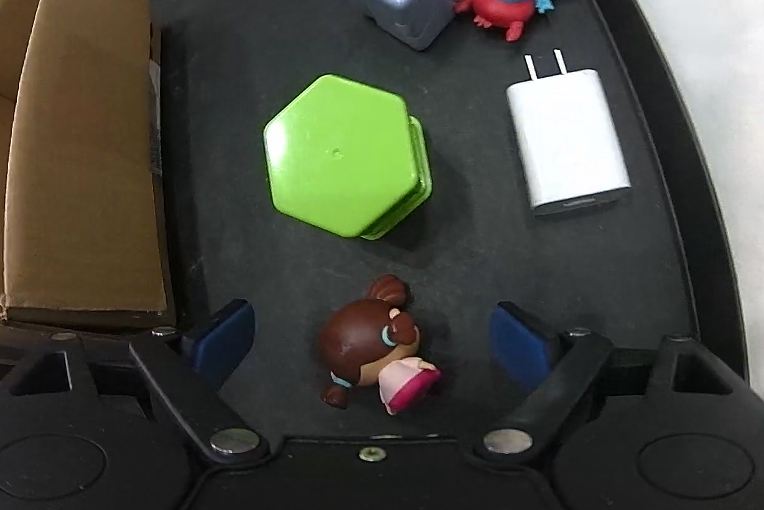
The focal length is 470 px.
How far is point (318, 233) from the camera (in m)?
0.190
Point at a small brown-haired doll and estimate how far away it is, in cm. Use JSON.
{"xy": [374, 360], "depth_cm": 14.1}
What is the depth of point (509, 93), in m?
0.159
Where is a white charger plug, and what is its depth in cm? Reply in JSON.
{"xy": [565, 143], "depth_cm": 14.7}
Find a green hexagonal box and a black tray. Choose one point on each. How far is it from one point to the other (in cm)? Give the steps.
Green hexagonal box: at (344, 155), depth ≈ 14.0 cm
Black tray: at (689, 184), depth ≈ 13.1 cm
Offset across the image ≈ 11.7 cm
Depth offset = 14.0 - 13.1 = 0.9 cm
Straight-line distance = sqrt(offset across the image^2 + depth offset^2) = sqrt(11.7^2 + 0.9^2) = 11.7 cm
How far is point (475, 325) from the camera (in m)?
0.161
